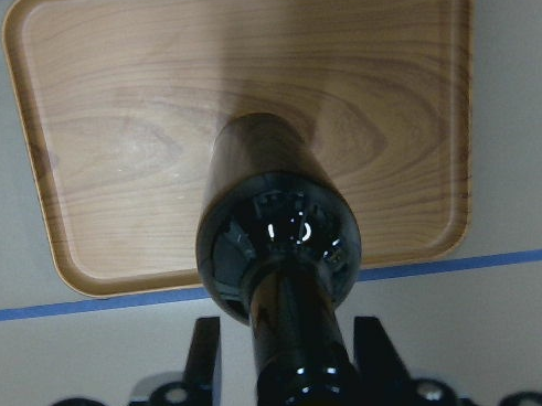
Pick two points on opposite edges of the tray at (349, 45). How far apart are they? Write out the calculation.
Actual span ≈ 31.4 cm
Edge pixels: (28, 147), (469, 98)
Span in the image = √((469 - 28)² + (147 - 98)²) = 444 px
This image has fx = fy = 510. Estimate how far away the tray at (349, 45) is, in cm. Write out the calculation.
Distance from the camera = focal length × actual span / span in the image = 510 × 31.4 / 444 = 36.1 cm
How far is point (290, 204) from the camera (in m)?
0.208
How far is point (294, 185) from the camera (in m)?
0.215
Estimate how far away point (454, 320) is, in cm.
41.7
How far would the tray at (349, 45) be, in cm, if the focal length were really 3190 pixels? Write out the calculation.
Distance from the camera = focal length × actual span / span in the image = 3190 × 31.4 / 444 = 225.6 cm
